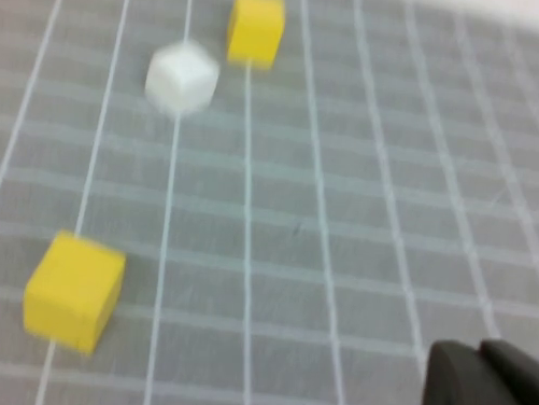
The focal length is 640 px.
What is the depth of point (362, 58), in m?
0.536
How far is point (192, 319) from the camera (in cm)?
33.9
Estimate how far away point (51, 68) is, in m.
0.442
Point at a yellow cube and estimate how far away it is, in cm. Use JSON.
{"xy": [73, 288], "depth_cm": 29.4}
